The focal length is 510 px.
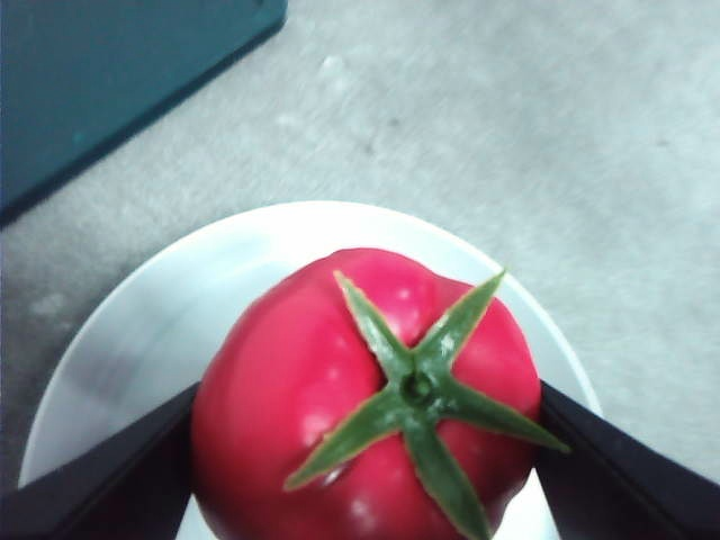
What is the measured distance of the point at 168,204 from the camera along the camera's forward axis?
0.207 metres

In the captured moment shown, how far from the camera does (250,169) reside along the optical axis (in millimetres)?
224

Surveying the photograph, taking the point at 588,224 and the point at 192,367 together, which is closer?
the point at 192,367

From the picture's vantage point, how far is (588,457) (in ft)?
0.292

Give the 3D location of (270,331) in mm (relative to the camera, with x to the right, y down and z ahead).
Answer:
(-21, 13, 107)

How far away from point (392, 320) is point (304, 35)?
0.702 feet

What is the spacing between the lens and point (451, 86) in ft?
0.925

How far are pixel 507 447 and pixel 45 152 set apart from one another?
197mm

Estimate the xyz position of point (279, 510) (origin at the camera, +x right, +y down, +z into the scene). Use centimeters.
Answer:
(-1.6, 4.4, 9.5)

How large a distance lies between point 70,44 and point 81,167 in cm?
6.6

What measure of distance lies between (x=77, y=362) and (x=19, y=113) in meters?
0.114

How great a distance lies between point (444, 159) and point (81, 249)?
0.166 metres

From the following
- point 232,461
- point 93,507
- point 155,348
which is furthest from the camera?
point 155,348

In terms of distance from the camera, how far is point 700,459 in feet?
0.709

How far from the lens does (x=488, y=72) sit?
0.295 m

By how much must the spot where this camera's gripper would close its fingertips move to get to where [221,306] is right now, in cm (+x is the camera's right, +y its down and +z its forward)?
(-5.5, -1.6, 6.5)

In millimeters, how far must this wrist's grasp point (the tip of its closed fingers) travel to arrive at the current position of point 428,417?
25

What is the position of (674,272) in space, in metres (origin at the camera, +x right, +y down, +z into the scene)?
(0.155, 0.001, 0.261)

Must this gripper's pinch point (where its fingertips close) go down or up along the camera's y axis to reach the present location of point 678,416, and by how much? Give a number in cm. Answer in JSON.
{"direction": "down", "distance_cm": 3.4}

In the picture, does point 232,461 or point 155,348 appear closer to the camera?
point 232,461

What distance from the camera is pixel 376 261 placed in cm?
11.8

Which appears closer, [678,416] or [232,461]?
[232,461]

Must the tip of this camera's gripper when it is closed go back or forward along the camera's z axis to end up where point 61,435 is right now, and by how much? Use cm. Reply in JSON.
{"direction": "forward", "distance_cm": 2.8}

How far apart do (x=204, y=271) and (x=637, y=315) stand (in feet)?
0.643

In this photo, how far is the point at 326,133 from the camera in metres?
0.244

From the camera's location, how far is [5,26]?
0.730 ft

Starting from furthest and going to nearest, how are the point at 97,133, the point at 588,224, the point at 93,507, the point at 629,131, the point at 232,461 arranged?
1. the point at 629,131
2. the point at 588,224
3. the point at 97,133
4. the point at 232,461
5. the point at 93,507
